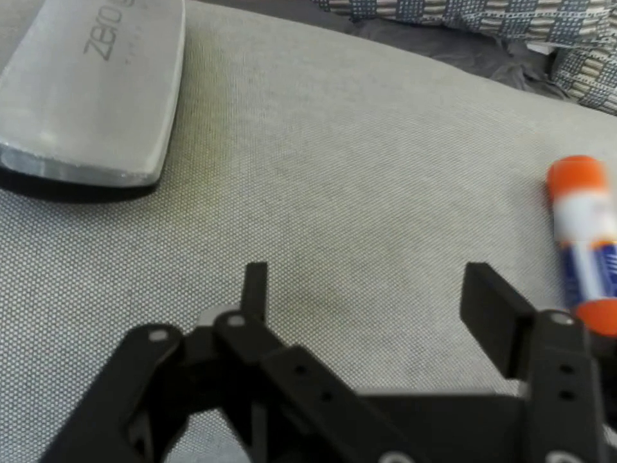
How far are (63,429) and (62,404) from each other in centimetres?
8.2

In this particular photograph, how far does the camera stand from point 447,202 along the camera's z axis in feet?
0.807

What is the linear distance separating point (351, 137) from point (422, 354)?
0.378ft

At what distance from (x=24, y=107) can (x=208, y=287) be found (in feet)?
0.285

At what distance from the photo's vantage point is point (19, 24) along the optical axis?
240mm

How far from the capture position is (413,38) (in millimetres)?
647

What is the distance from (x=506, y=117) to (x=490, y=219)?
100 mm

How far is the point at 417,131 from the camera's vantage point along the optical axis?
0.272 m

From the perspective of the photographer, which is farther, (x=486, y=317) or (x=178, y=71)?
(x=178, y=71)

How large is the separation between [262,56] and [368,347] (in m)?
0.175

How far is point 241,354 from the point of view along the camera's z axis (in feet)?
0.343

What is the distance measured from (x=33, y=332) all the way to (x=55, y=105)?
3.01 inches

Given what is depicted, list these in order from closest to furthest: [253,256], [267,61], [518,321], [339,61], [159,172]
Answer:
[518,321] → [159,172] → [253,256] → [267,61] → [339,61]

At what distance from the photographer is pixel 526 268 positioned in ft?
0.784

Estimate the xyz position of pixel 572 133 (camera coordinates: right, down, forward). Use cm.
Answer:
(18.0, -6.7, 33.5)

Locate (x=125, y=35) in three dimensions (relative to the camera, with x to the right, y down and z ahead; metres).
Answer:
(-0.075, -0.081, 0.190)

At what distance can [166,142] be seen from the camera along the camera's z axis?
17.5cm

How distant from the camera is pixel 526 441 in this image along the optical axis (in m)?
0.075

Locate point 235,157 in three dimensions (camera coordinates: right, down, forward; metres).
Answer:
(-0.033, -0.033, 0.212)

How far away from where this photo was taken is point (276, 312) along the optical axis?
182 mm

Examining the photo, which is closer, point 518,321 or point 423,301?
point 518,321

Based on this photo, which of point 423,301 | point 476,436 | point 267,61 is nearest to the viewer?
point 476,436

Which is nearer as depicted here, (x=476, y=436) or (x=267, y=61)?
(x=476, y=436)
